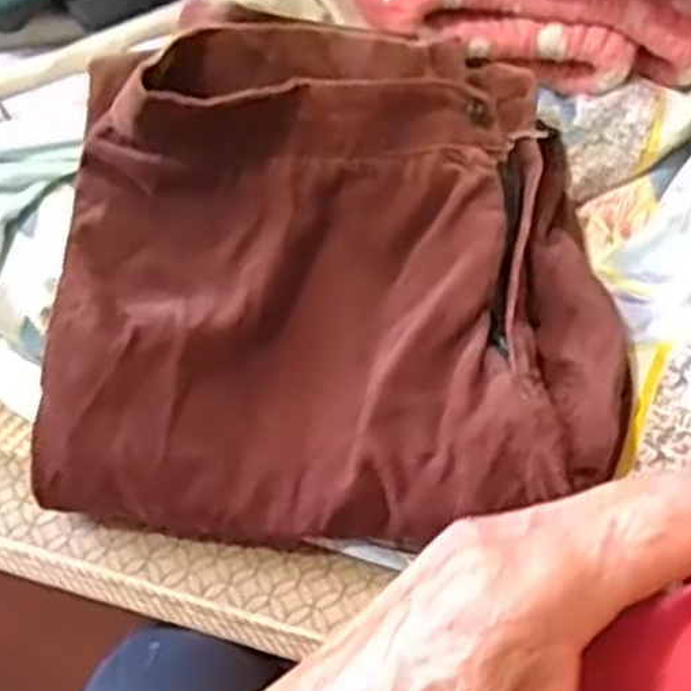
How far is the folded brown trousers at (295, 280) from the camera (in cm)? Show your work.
Edge pixels: (42, 356), (632, 360)
Actual span ≈ 26.3 cm
Apparent span = √((632 - 42)² + (360 - 356)²) = 590 px
Focal length ≈ 1030 px
Depth = focal length · actual span / apparent span = 1030 · 26.3 / 590 = 45.9 cm
